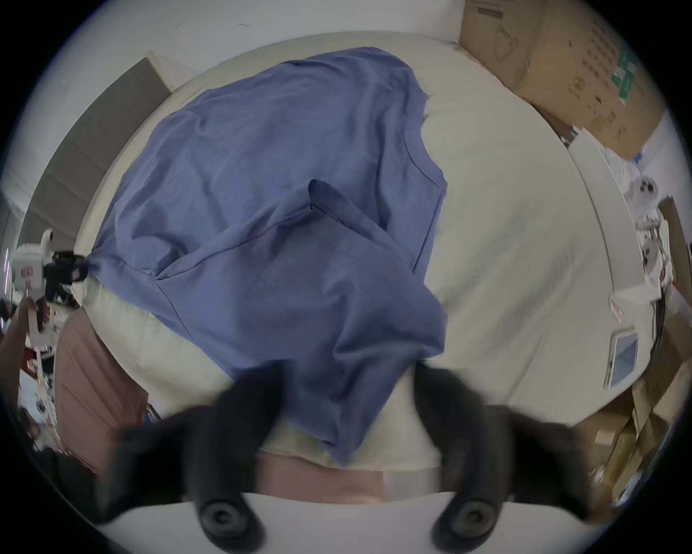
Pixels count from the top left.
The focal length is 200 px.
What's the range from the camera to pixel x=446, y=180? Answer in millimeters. I'd say 152 millimeters.
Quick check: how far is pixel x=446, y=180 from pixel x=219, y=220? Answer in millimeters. It comes to 242 millimeters.
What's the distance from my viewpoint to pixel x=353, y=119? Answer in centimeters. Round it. 21 centimeters, roughly.
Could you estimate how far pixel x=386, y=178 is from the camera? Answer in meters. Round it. Around 0.15 meters.
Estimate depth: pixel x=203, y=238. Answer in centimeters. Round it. Somewhere near 21 centimeters.
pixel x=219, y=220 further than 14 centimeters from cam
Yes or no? yes
